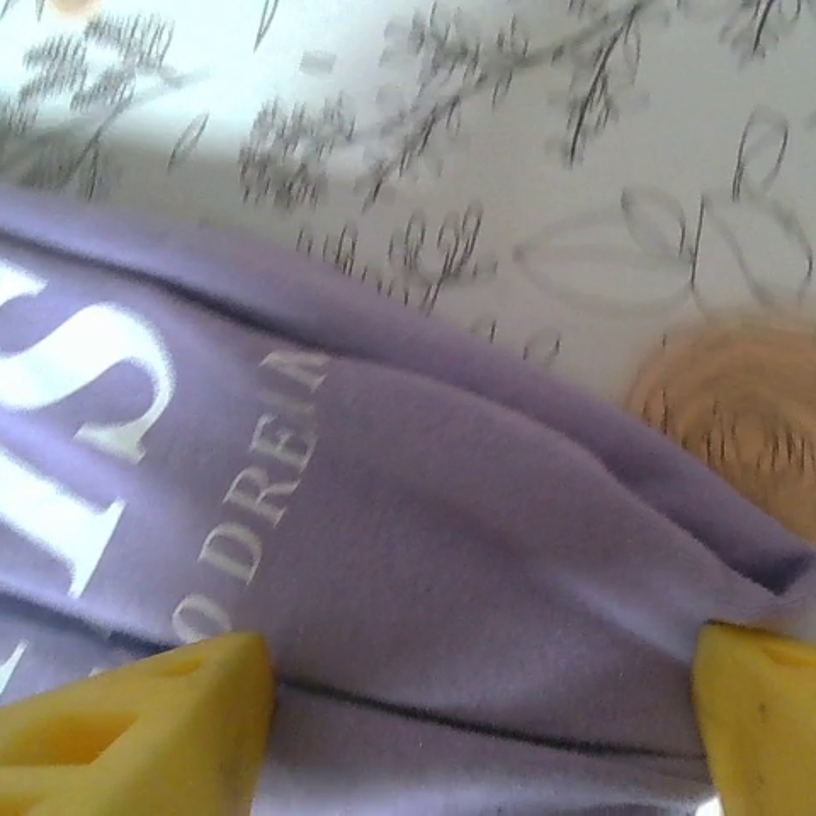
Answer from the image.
how much left or right till im lined up with the cloth at [437, 476]
left by 0.6 cm
Depth of the cloth at [437, 476] from the viewer?
9.3 cm
In the picture from the camera on the wrist, what's the up/down difference between the cloth at [437, 476] and the gripper's direction line?
up by 2.4 cm
